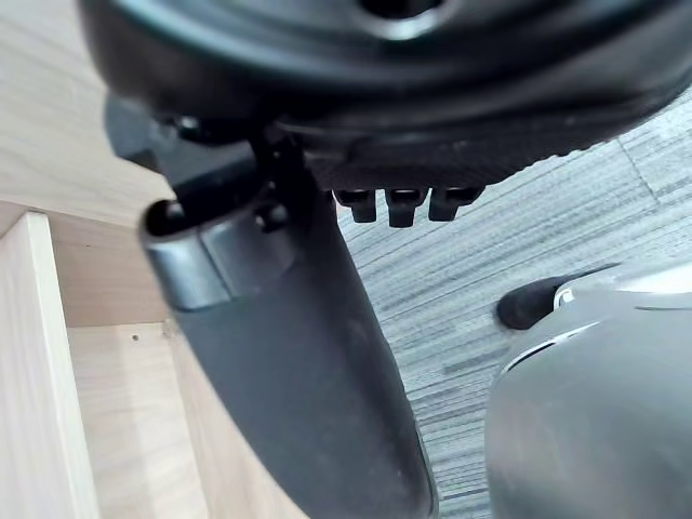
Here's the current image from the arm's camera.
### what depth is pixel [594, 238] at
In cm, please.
51.4 cm

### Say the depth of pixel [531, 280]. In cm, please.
54.4 cm

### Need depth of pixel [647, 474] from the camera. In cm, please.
8.3 cm

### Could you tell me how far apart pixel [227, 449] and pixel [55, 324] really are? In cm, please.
49.7 cm

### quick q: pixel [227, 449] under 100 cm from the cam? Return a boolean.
true

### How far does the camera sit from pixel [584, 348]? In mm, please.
132 mm

